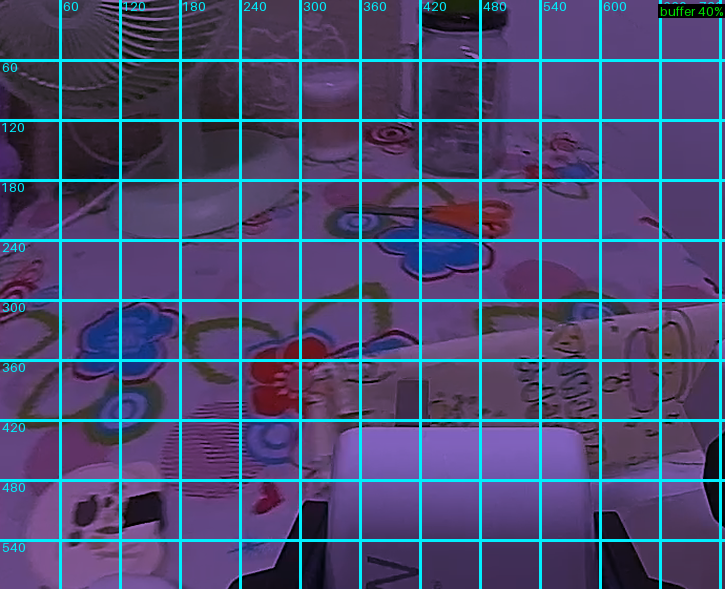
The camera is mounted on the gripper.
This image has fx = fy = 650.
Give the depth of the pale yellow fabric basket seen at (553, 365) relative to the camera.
221 millimeters.
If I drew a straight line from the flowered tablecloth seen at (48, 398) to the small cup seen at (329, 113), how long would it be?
336 millimeters.
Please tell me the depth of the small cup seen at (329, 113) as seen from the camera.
558 millimeters.
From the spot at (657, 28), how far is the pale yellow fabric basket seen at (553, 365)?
573 millimeters.
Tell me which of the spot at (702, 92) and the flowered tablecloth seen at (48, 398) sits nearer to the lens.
The flowered tablecloth seen at (48, 398).
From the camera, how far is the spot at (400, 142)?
607 millimeters.
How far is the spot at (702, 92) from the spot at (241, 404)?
644 millimeters.
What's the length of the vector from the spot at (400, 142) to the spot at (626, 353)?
423 millimeters.
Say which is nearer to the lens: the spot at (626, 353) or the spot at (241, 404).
The spot at (626, 353).
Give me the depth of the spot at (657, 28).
620 millimeters.
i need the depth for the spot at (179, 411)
343 millimeters.
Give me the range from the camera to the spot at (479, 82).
492 millimeters.
